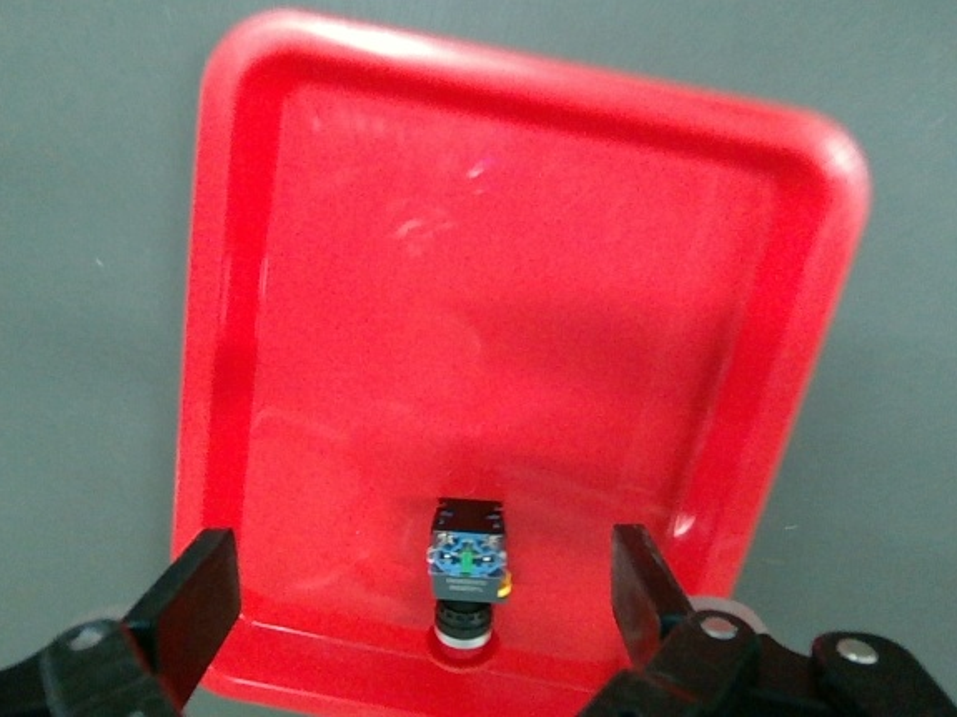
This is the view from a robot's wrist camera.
The straight-line distance between the gripper tips and the red tray at pixel [538, 285] is 15.9 centimetres.
